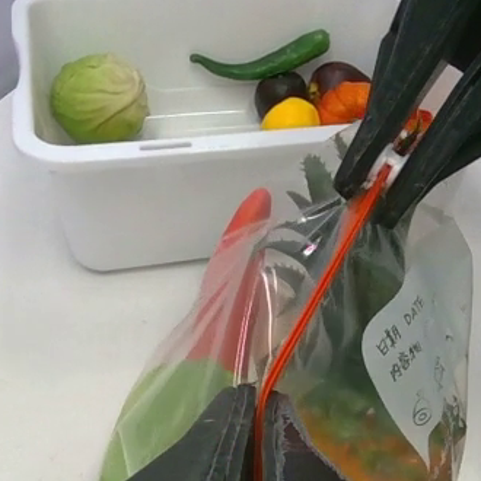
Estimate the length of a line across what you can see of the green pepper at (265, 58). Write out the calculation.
Physical span ~ 14.3 cm
Opposite edges: (208, 70), (328, 46)
Apparent span = sqrt((328 - 208)**2 + (70 - 46)**2) = 122 px
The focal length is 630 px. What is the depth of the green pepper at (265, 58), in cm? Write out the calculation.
Depth = focal length * physical span / apparent span = 630 * 14.3 / 122 = 73.8 cm
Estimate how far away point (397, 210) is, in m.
0.214
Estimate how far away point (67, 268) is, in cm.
58.1
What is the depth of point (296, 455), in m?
0.102
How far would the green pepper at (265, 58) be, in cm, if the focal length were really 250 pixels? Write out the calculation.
Depth = focal length * physical span / apparent span = 250 * 14.3 / 122 = 29.3 cm
